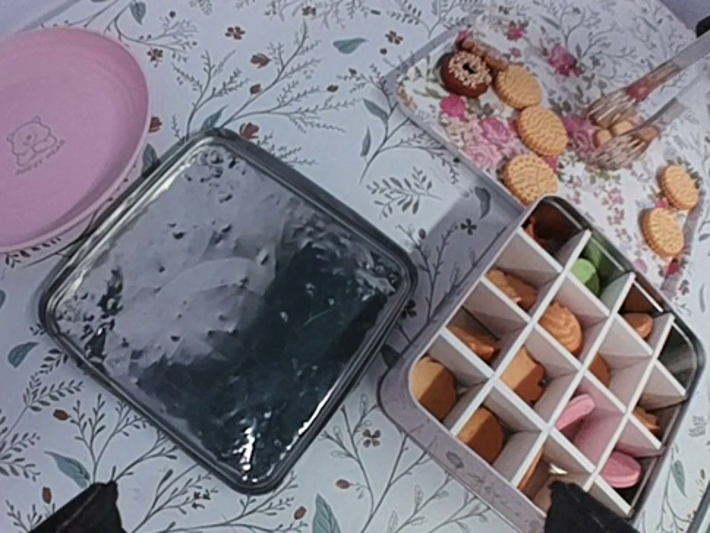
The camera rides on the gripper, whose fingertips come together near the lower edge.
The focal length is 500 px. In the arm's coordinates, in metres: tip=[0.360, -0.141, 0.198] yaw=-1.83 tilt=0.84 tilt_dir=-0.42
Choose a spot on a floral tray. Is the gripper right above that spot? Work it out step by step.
Floral tray: at (475, 129)
Spot straight below the gripper: (275, 478)
Gap right in the image: about 0.153 m
Gap up in the image: about 0.263 m
Image right, in the arm's axes = (cos(yaw), sin(yaw)) = (cos(-1.83), sin(-1.83)) = (-0.256, -0.967)
Image up, in the arm's axes = (-sin(yaw), cos(yaw)) = (0.967, -0.256)
Move = gap right * image right + gap up * image up = 0.153 * (-0.256, -0.967) + 0.263 * (0.967, -0.256) = (0.215, -0.215) m
New position = tip + move = (0.360, -0.141) + (0.215, -0.215) = (0.575, -0.356) m
Distance to move = sqrt(0.215^2 + (-0.215)^2) = 0.304 m
Lined up (within 0.02 m)? 0.304 >= 0.02, so no
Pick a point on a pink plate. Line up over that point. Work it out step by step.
Pink plate: at (32, 132)
Spot straight below the gripper: (275, 478)
Gap right in the image: about -0.194 m
Gap up in the image: about 0.226 m
Image right, in the arm's axes = (cos(yaw), sin(yaw)) = (cos(-1.83), sin(-1.83)) = (-0.256, -0.967)
Image up, in the arm's axes = (-sin(yaw), cos(yaw)) = (0.967, -0.256)
Move = gap right * image right + gap up * image up = -0.194 * (-0.256, -0.967) + 0.226 * (0.967, -0.256) = (0.268, 0.130) m
New position = tip + move = (0.360, -0.141) + (0.268, 0.130) = (0.628, -0.011) m
Distance to move = sqrt(0.268^2 + 0.130^2) = 0.298 m
Lined up to begin with (within 0.02 m)? 0.298 >= 0.02, so no
